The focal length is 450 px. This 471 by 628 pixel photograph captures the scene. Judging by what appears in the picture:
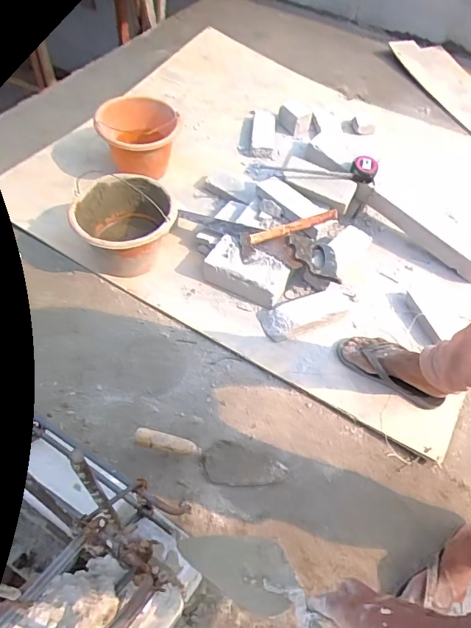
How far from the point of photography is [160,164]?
143.4 cm

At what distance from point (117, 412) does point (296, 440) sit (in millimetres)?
398

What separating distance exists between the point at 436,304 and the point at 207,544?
3.306ft

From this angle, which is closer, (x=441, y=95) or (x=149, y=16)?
(x=441, y=95)

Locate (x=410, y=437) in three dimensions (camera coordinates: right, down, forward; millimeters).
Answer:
(373, 265, 964)

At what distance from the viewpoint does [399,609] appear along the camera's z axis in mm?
326

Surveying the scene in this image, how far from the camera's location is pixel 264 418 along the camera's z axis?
3.286 feet

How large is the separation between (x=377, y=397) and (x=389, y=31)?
2.282 meters

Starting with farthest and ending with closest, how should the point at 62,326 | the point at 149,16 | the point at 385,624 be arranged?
the point at 149,16 > the point at 62,326 > the point at 385,624

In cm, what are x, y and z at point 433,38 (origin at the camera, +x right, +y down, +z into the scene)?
(104.2, -144.8, 237.2)

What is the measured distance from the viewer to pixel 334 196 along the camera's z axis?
51.84 inches

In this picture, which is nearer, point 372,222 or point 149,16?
point 372,222

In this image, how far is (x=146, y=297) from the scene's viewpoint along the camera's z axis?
119.4 centimetres

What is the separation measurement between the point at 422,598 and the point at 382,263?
0.819 meters

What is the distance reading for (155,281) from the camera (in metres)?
1.217

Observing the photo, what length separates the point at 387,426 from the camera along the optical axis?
3.225 feet

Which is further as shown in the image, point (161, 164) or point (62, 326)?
point (161, 164)

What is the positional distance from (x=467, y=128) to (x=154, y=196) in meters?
1.335

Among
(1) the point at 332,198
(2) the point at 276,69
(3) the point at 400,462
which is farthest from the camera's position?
(2) the point at 276,69

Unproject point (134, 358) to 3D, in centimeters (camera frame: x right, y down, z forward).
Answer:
(-24.1, 10.6, 107.5)

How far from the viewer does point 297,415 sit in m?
1.002

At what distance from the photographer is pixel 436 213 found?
59.40 inches

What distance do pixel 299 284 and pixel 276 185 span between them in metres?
0.332
